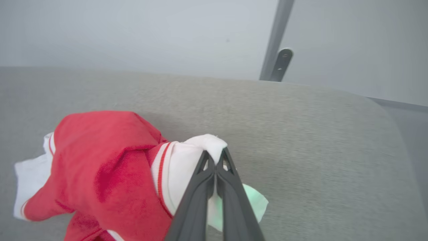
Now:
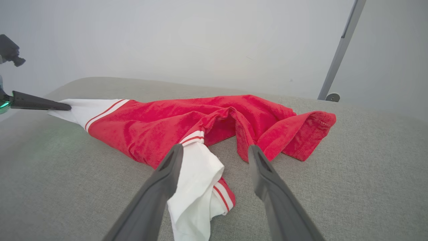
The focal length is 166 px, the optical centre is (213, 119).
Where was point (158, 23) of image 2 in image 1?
out of view
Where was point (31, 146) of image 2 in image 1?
out of view
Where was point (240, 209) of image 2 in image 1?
out of view
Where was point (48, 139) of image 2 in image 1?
out of view
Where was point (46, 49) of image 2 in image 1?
out of view
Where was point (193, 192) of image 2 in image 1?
out of view
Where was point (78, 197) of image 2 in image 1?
out of view
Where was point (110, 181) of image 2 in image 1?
out of view
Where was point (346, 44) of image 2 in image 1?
out of view
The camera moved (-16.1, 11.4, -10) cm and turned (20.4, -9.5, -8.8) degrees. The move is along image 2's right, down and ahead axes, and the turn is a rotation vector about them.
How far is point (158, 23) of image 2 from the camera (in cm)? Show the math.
Match in image 1: out of view, so can't triangulate
Depth: about 58.6 cm
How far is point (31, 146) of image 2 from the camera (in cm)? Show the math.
Match in image 1: out of view, so can't triangulate
Depth: about 33.0 cm
